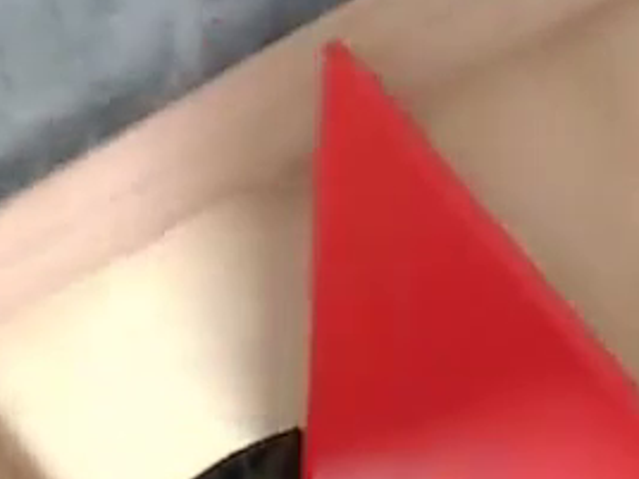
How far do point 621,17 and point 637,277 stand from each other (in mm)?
28

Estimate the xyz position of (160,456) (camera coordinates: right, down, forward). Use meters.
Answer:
(-0.019, 0.026, 0.131)

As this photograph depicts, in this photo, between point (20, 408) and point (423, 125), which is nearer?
point (423, 125)

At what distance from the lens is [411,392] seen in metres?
0.105

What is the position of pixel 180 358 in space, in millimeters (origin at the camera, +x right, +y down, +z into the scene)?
(-16, 14, 126)

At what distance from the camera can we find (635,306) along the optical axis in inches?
4.46

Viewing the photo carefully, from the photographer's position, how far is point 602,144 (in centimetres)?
10.8

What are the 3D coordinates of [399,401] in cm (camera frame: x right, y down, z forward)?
(0.8, 1.6, 10.5)

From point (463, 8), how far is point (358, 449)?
0.044 metres

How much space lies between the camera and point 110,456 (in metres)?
0.131

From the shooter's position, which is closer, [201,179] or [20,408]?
[201,179]

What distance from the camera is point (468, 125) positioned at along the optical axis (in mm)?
111

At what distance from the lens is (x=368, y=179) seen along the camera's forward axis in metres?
0.098

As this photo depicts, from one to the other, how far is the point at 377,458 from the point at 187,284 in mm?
31

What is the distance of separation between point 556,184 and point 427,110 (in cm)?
1.5

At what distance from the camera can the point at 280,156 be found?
0.107 metres

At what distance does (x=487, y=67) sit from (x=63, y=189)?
44 millimetres

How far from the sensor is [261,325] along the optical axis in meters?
0.123

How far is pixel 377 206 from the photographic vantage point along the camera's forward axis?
0.324ft

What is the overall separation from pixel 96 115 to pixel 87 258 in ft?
0.053
